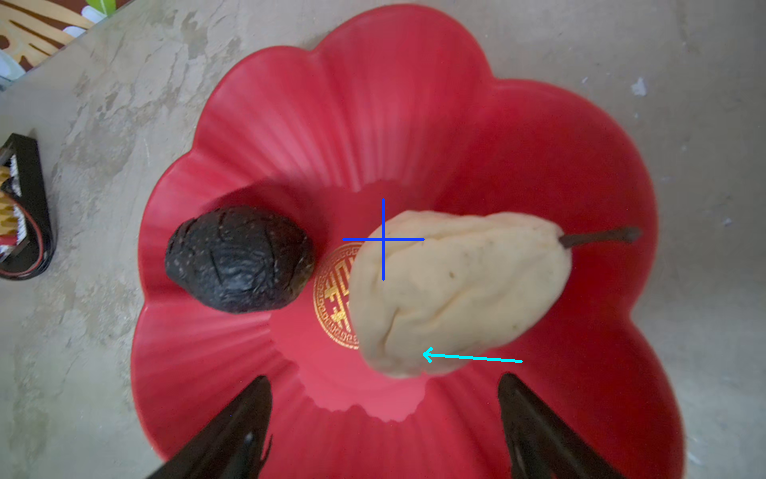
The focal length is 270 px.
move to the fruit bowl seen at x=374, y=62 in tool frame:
left 0.2 cm, up 10.0 cm, forward 9.2 cm
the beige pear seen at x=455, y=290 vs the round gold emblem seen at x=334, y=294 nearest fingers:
the beige pear
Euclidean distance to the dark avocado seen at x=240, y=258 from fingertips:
9.2 cm
